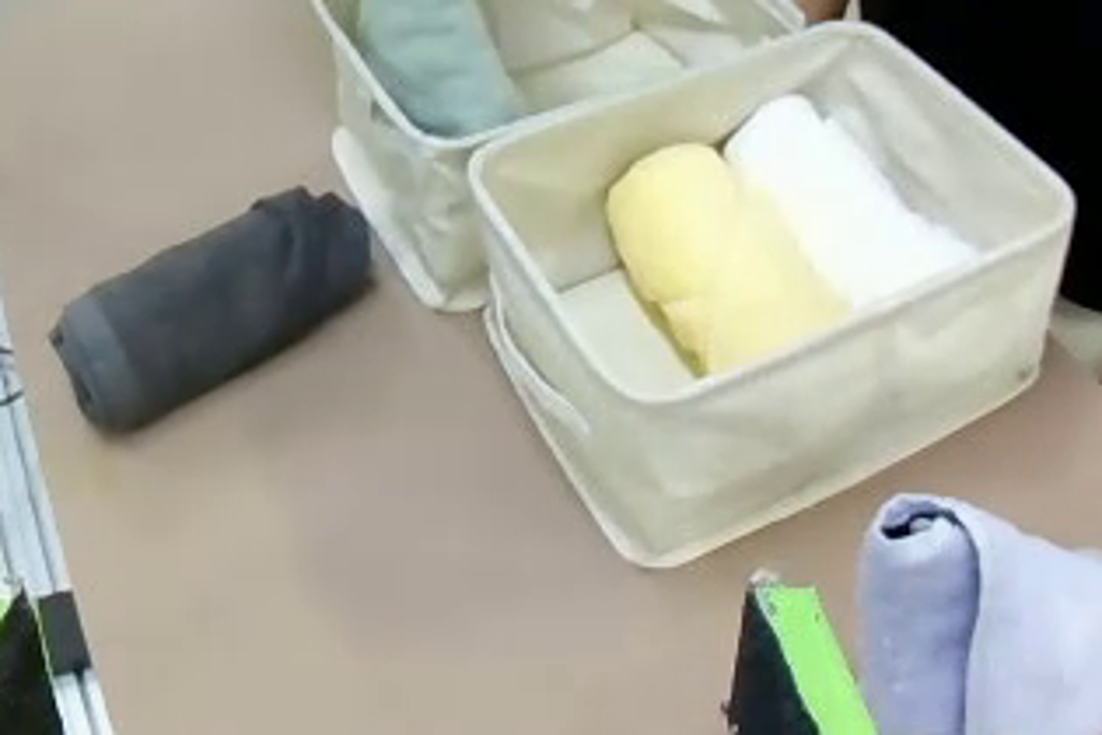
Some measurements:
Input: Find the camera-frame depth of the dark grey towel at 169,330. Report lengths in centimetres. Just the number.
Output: 74.9
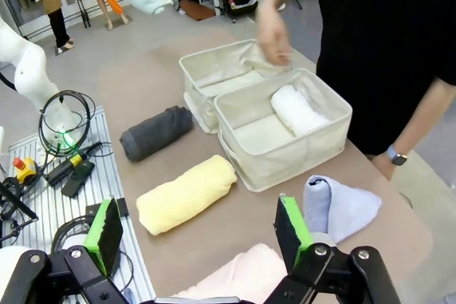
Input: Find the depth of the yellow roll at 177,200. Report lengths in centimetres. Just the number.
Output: 60.1
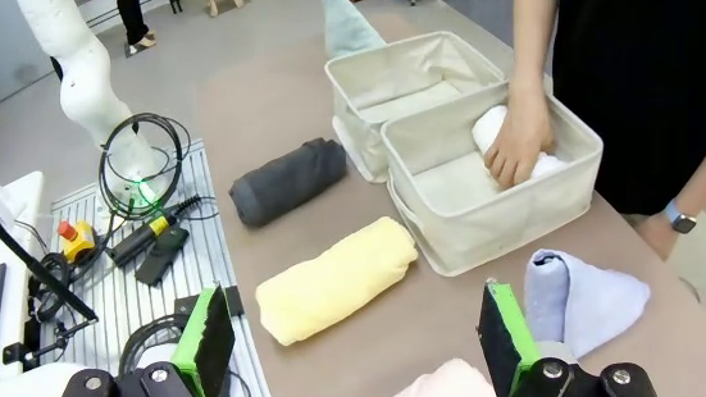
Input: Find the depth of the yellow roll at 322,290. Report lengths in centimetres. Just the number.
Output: 60.1
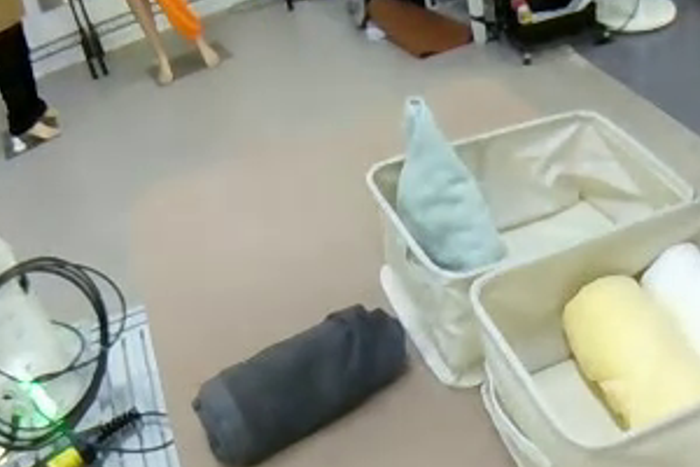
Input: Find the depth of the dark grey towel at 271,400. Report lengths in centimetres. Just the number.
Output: 75.1
